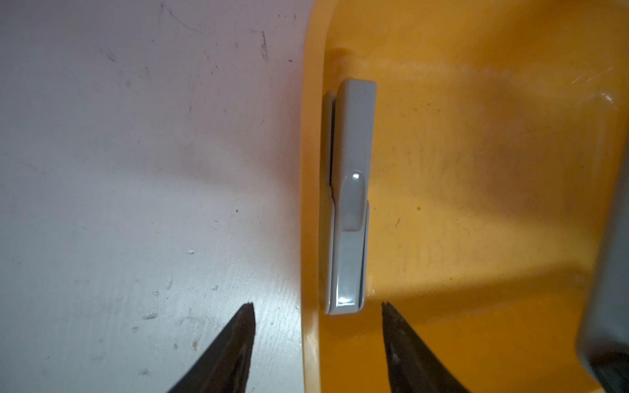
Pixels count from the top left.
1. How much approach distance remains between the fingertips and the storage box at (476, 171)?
Something like 0.119 metres.
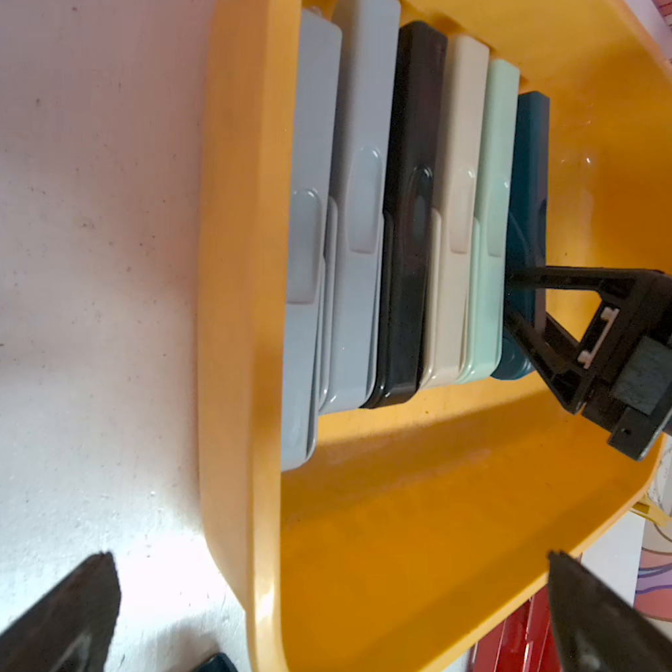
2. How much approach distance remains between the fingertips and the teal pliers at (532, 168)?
Something like 0.182 metres.
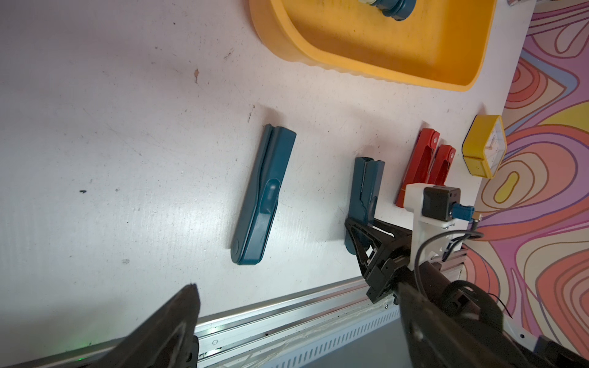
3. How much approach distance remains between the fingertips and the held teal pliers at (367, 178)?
Something like 0.199 metres.
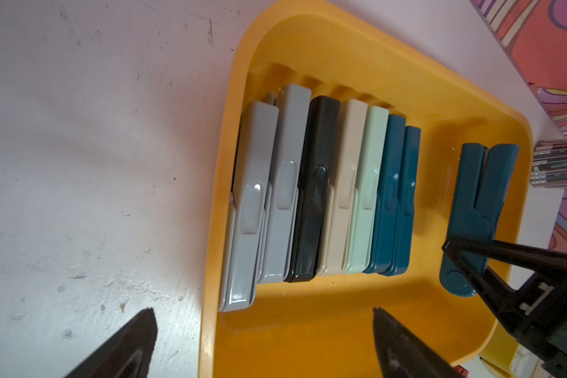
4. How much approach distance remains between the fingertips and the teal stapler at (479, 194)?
Something like 0.132 metres.
